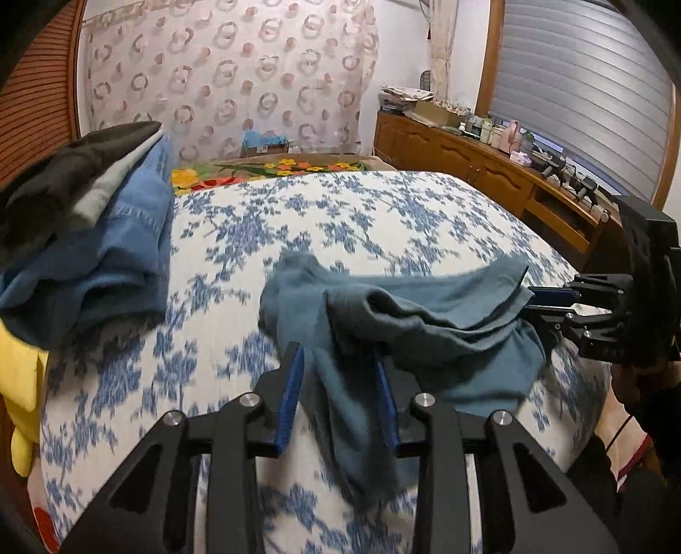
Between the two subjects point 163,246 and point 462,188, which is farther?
point 462,188

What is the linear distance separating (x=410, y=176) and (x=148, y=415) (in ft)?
1.664

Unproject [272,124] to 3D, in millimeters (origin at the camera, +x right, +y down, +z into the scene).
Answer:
(-507, -1215, 1696)

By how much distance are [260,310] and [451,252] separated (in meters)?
0.215

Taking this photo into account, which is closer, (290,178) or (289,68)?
(290,178)

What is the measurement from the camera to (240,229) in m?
0.268

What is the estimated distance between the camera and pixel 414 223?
0.315 meters

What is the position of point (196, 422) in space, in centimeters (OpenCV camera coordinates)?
(-4.5, 4.4, 6.6)

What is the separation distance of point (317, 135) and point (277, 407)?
219.0 cm

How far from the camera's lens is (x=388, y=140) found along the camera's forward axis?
6.425 feet

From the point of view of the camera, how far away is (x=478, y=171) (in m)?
1.281

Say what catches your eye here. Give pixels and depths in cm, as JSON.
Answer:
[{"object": "bedspread", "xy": [383, 213], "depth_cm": 32.5}]

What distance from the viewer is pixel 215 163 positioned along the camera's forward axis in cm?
116.5

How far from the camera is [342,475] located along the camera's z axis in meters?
0.110

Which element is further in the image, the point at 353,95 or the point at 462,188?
the point at 353,95

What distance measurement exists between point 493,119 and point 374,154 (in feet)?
3.719

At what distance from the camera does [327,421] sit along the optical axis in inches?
5.15

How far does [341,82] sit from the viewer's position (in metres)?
1.608
